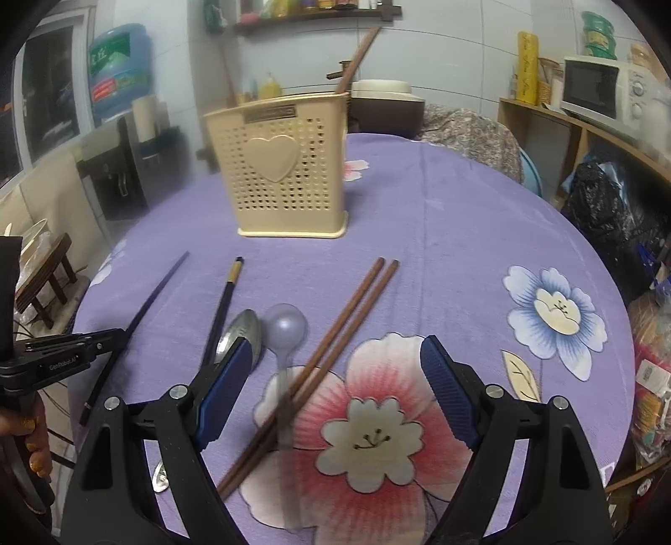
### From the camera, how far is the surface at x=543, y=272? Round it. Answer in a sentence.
The surface at x=543, y=272 appears at a camera distance of 0.22 m.

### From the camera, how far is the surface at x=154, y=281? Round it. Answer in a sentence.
The surface at x=154, y=281 appears at a camera distance of 0.24 m.

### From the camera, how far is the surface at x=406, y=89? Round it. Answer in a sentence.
The surface at x=406, y=89 appears at a camera distance of 0.61 m.

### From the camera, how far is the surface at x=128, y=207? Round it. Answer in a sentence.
The surface at x=128, y=207 appears at a camera distance of 0.77 m.

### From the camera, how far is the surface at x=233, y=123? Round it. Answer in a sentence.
The surface at x=233, y=123 appears at a camera distance of 0.20 m.

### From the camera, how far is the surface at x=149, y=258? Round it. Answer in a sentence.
The surface at x=149, y=258 appears at a camera distance of 0.28 m.

